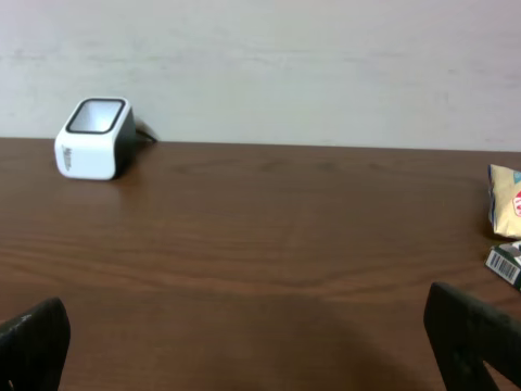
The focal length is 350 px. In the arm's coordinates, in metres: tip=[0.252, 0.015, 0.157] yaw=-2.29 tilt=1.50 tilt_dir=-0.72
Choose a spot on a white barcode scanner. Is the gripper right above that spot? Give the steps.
White barcode scanner: at (96, 137)
Going straight down, the gripper lands: below the picture
Error right in the picture ≈ -0.197 m
Error up in the picture ≈ 0.394 m
Picture right, in the arm's axes = (cos(yaw), sin(yaw)) = (cos(-2.29), sin(-2.29)) = (-0.659, -0.752)
Picture up, in the arm's axes = (-sin(yaw), cos(yaw)) = (0.752, -0.659)
Move = error right * picture right + error up * picture up = -0.197 * (-0.659, -0.752) + 0.394 * (0.752, -0.659) = (0.426, -0.112) m
Target = tip + move = (0.252, 0.015) + (0.426, -0.112) = (0.678, -0.097) m
Distance to move = sqrt(0.426^2 + (-0.112)^2) = 0.440 m
Lined up (within 0.02 m)? 0.440 >= 0.02, so no
